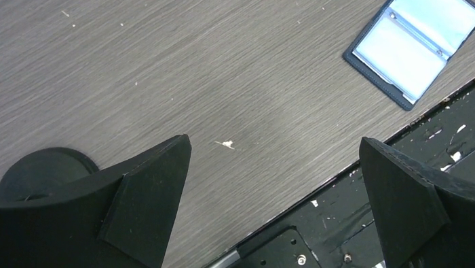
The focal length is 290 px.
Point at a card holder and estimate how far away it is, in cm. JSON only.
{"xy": [402, 49], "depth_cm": 34.3}
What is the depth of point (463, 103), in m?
0.349
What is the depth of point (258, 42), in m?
0.347
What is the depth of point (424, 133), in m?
0.345
